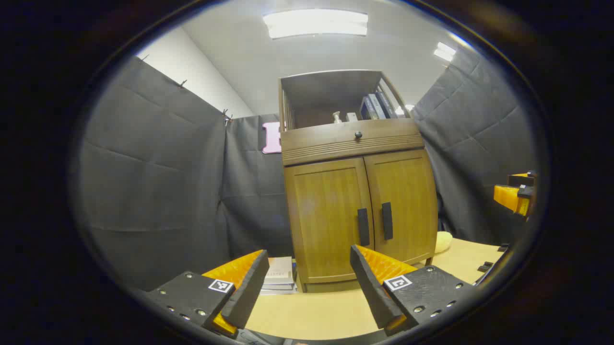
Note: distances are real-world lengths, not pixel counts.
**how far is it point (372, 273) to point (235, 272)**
Around 10.0 centimeters

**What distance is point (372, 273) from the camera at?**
Around 8.0 centimeters

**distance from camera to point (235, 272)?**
Around 8.4 centimeters

